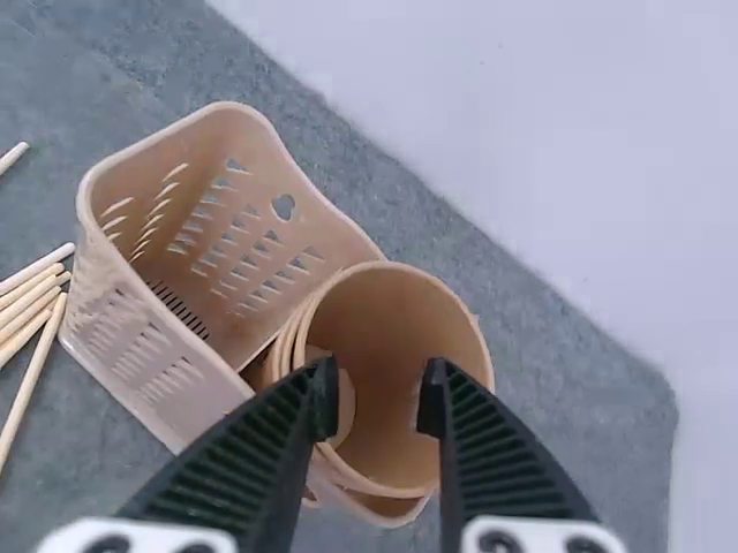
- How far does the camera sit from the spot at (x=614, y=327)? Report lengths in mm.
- 544 mm.
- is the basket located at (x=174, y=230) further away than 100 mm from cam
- Yes.
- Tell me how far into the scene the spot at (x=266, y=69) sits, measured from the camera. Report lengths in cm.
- 40.4 cm.
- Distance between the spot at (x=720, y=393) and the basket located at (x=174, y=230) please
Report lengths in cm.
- 57.0 cm.
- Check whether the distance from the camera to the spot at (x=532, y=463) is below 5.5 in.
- Yes.
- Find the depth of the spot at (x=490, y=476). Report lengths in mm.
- 90 mm.
